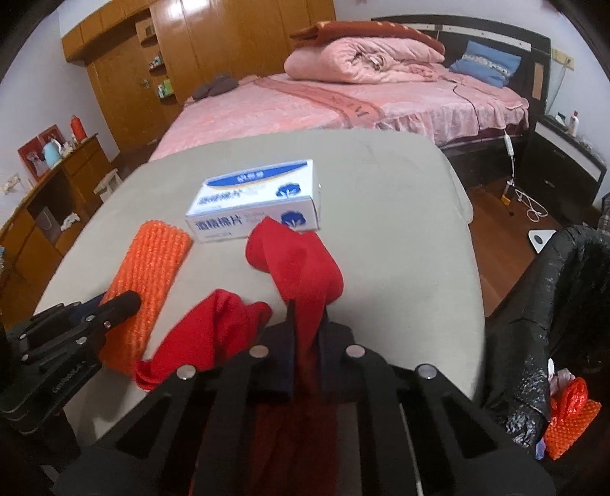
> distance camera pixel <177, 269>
Around 173 millimetres
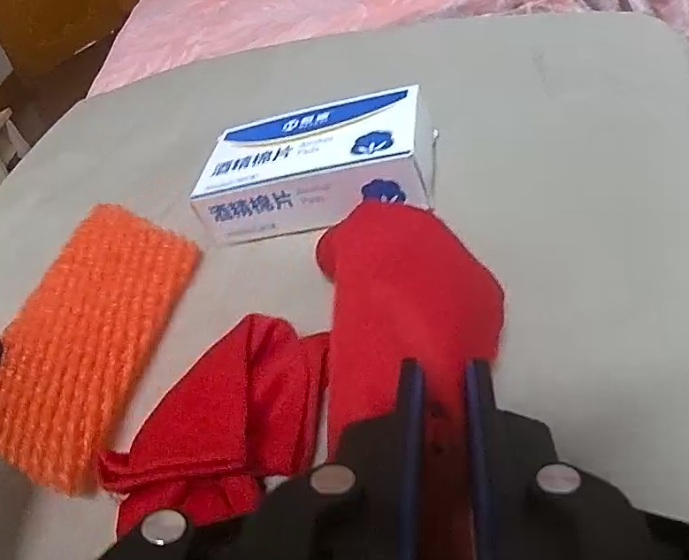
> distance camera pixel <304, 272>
Around 226 millimetres
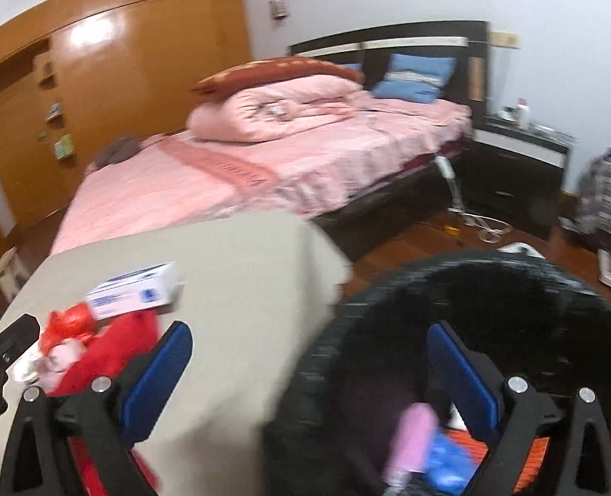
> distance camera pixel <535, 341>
Around 224 millimetres
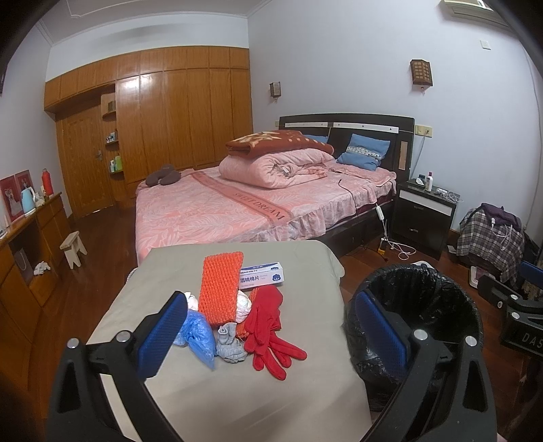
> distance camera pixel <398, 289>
Around 447 millimetres
